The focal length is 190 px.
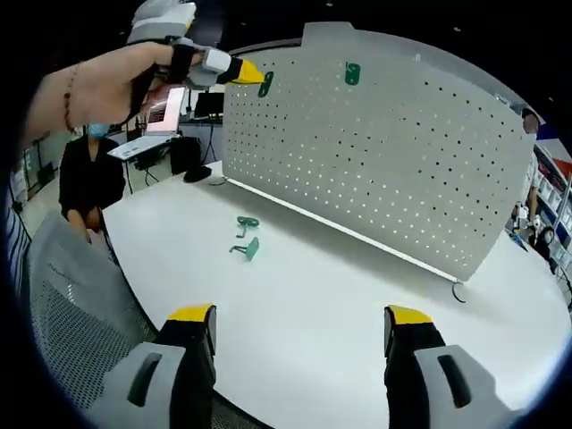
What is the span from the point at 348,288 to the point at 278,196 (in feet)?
0.909

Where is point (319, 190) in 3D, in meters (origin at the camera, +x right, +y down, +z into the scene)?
(0.047, -0.060, 0.391)

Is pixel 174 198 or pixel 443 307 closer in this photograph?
pixel 443 307

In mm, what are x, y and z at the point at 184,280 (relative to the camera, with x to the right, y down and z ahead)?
(-169, 92, 238)

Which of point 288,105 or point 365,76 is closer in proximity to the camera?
point 365,76

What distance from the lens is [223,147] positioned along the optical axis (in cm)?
49.5

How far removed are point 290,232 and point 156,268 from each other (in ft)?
0.852

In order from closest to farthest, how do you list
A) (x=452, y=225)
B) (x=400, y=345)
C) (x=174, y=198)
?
(x=400, y=345) < (x=452, y=225) < (x=174, y=198)

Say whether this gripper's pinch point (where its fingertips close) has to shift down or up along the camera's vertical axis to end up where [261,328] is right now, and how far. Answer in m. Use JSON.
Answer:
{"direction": "down", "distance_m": 0.079}

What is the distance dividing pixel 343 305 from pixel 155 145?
0.742 metres

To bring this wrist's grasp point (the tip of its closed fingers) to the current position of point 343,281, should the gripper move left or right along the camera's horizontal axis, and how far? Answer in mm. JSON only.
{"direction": "right", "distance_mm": 63}

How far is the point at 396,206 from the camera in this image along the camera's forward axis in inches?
12.40

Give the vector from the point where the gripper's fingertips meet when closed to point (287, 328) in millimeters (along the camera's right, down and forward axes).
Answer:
(-23, 81, 80)

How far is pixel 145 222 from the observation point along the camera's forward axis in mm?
327

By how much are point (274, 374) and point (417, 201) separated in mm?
340

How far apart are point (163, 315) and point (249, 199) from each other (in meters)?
0.338

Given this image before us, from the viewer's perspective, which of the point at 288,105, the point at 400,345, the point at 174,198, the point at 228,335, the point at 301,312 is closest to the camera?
the point at 400,345

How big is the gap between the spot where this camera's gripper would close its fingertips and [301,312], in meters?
0.123

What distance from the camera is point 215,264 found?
0.276m

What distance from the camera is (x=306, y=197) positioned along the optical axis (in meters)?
0.416

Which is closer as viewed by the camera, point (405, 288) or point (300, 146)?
point (405, 288)

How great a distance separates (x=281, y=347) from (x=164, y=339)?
0.542ft

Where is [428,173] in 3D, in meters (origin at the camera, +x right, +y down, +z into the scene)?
(0.223, -0.077, 0.257)

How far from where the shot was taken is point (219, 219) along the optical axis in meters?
0.376

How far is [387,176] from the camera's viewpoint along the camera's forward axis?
302 millimetres

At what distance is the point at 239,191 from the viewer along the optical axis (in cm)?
49.0

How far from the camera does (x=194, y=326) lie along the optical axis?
7.3cm
